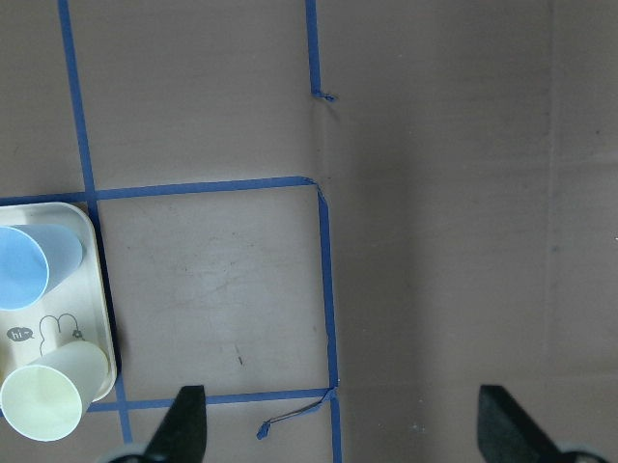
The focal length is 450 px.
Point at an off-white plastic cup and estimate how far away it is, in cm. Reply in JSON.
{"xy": [48, 394], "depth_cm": 47.1}
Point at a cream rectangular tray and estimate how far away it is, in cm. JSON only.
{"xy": [70, 313], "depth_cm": 48.4}
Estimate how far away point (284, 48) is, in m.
0.441
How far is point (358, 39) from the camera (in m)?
0.440
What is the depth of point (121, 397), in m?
0.503
